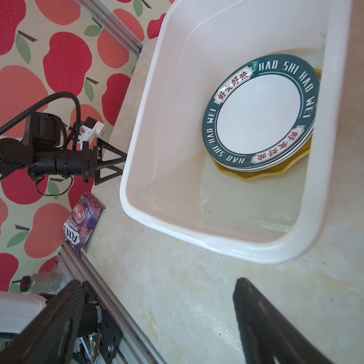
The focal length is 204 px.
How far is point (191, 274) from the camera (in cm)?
37.8
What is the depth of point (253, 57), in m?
0.35
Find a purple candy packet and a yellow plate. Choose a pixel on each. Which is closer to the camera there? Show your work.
Purple candy packet: pixel (82, 220), depth ≈ 62.1 cm
Yellow plate: pixel (270, 173), depth ≈ 29.9 cm
Depths: 29.9 < 62.1
Closer: yellow plate
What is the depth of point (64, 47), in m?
0.63
